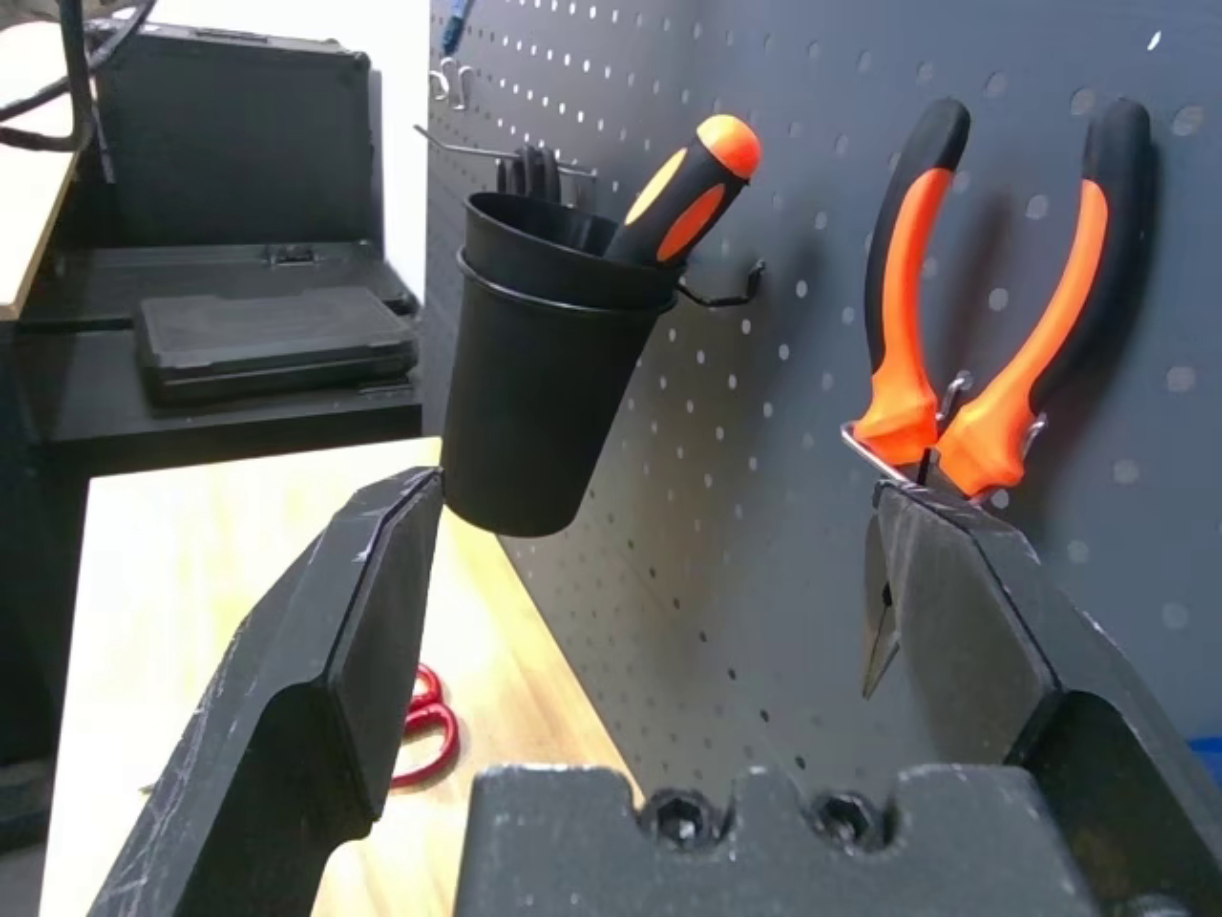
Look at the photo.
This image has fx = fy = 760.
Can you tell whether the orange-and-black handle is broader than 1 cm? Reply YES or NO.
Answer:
YES.
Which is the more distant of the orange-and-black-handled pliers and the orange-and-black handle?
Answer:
The orange-and-black handle.
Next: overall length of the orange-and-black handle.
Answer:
5.3 cm.
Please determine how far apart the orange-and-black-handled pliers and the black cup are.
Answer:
15.5 cm.
